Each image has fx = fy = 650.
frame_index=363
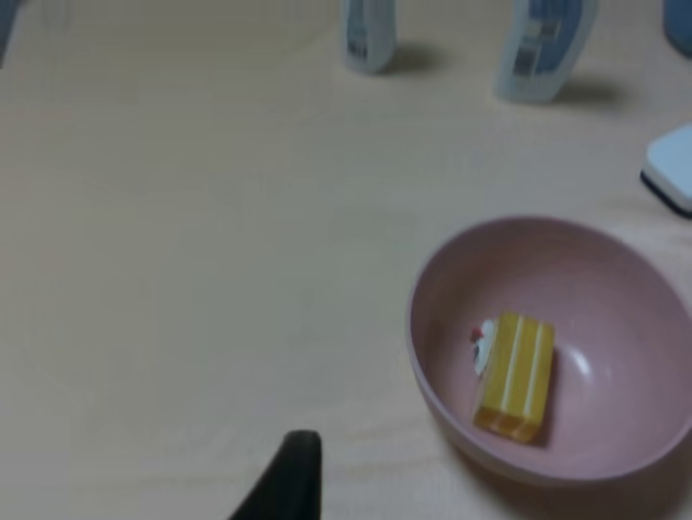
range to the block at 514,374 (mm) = 373
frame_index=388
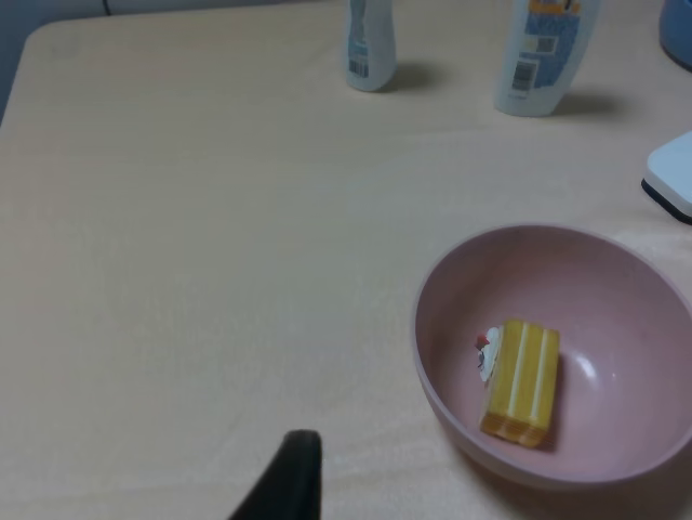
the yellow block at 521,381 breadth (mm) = 41
